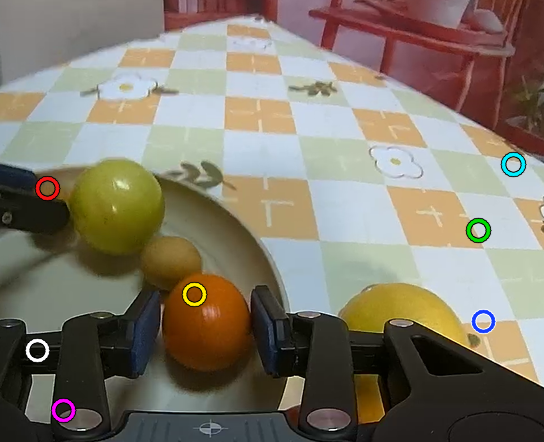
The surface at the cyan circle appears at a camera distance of 331 millimetres.
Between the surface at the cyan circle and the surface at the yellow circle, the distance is 318 millimetres.
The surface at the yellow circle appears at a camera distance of 140 millimetres.
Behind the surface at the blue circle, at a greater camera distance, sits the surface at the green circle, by 53 millimetres.
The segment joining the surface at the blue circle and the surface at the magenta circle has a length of 213 millimetres.
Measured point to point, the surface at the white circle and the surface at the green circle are 263 millimetres apart.
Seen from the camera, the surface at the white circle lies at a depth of 80 millimetres.
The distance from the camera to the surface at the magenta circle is 58 millimetres.
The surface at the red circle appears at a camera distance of 208 millimetres.
